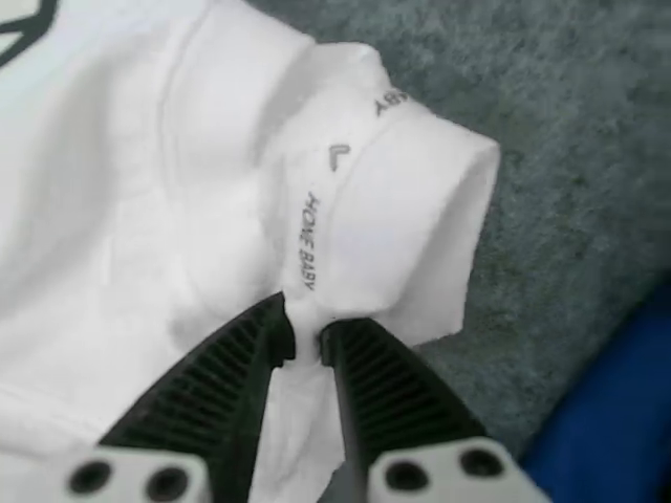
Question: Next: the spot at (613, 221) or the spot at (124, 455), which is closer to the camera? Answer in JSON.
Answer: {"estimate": "spot at (124, 455)"}

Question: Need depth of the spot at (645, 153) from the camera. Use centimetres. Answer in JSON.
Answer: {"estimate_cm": 12.1}

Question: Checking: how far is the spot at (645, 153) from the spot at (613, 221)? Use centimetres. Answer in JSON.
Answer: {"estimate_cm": 1.9}

